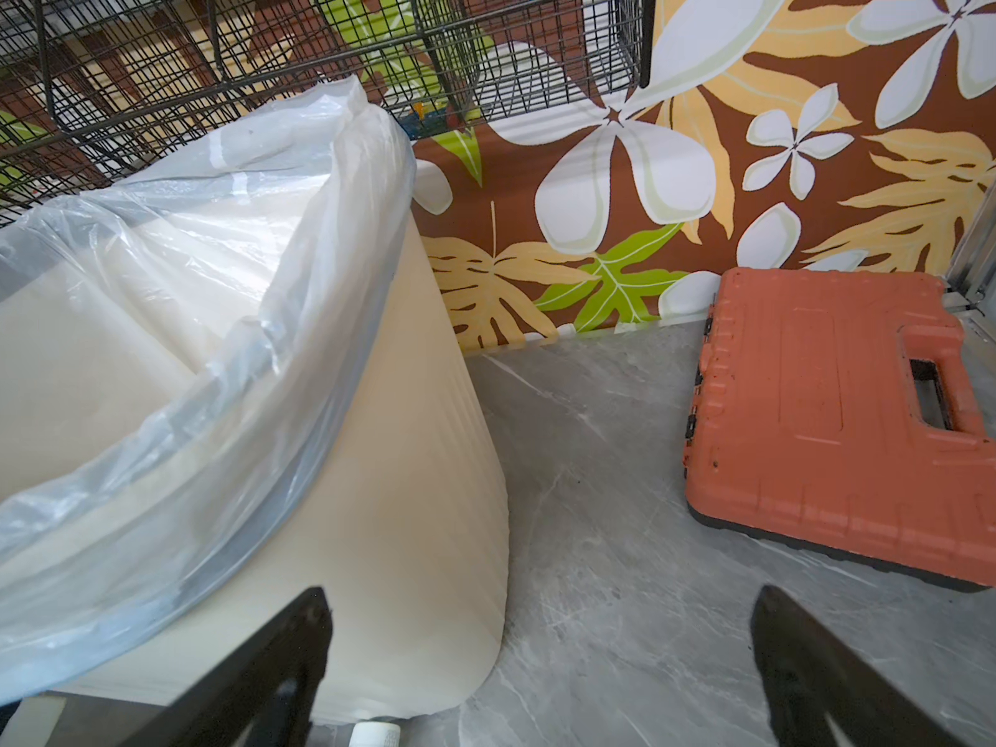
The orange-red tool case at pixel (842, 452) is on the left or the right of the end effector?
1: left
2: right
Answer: 2
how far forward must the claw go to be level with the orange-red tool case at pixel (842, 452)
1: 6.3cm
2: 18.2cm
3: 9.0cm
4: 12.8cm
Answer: 2
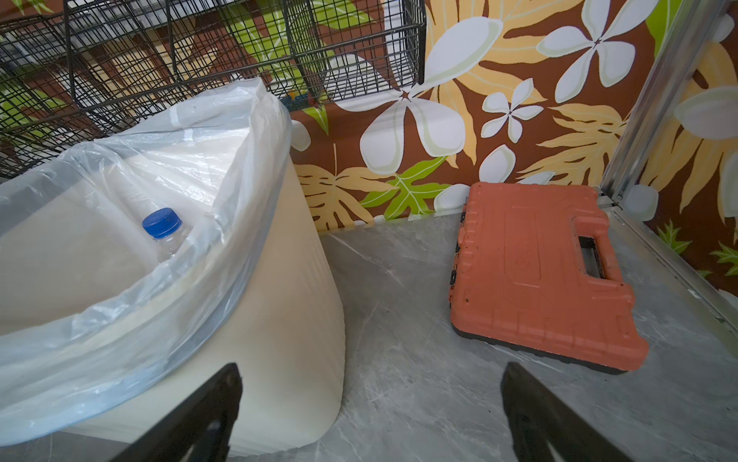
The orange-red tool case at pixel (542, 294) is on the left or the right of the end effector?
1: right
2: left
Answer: 1
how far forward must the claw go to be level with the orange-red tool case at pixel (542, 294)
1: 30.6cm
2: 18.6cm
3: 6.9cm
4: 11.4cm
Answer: 2
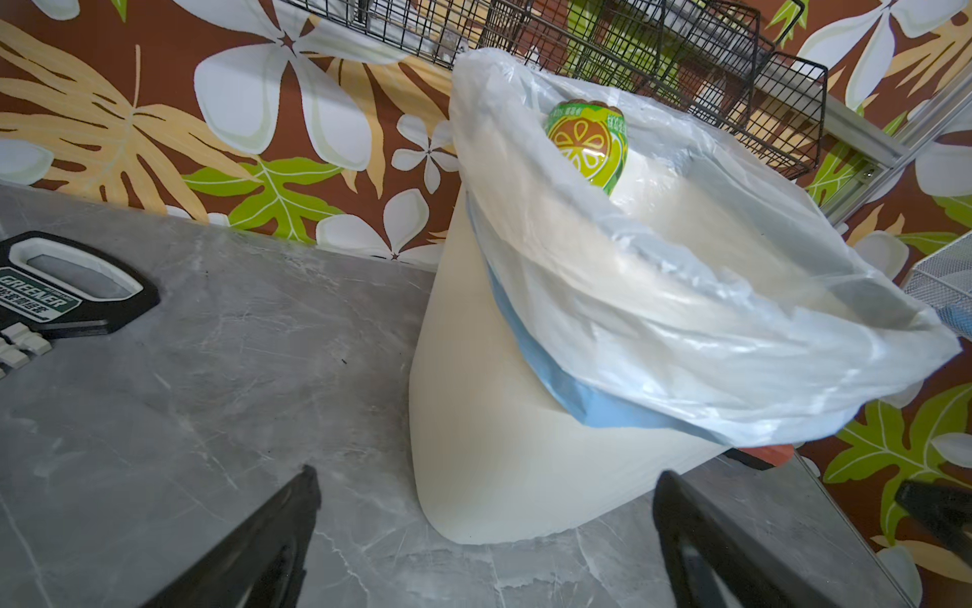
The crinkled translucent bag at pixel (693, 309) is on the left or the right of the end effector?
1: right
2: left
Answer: 1
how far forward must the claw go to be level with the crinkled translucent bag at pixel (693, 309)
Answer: 1.5cm
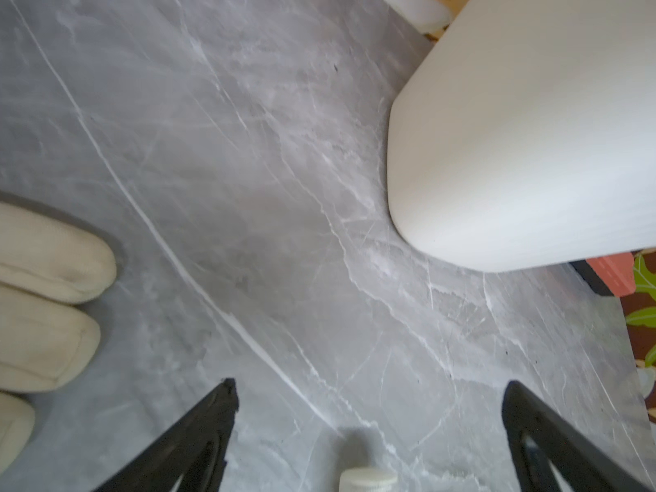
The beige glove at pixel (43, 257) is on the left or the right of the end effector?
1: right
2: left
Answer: 2
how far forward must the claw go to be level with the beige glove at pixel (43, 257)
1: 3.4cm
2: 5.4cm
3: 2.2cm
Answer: 2
